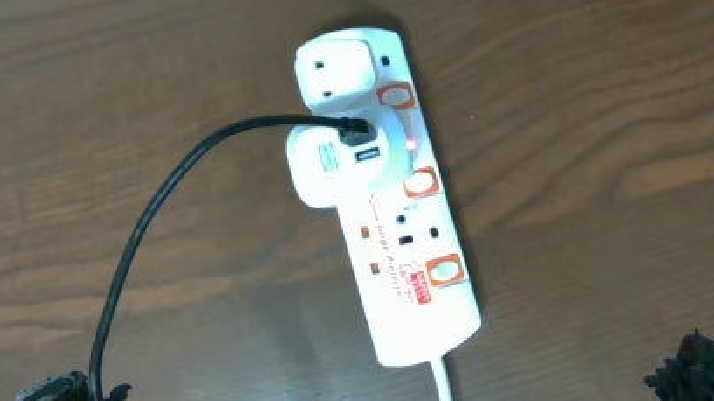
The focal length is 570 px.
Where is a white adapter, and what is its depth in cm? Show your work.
Pixel: (361, 174)
Edge pixels: (325, 36), (421, 362)
Span in pixels = √((421 − 325)² + (362 − 36)²) = 340 px
Real span ≈ 20.4 cm
Distance from the camera = focal length × real span / span in pixels = 570 × 20.4 / 340 = 34.2 cm
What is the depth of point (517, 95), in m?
0.36
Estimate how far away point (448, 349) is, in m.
0.33
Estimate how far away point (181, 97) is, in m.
0.39
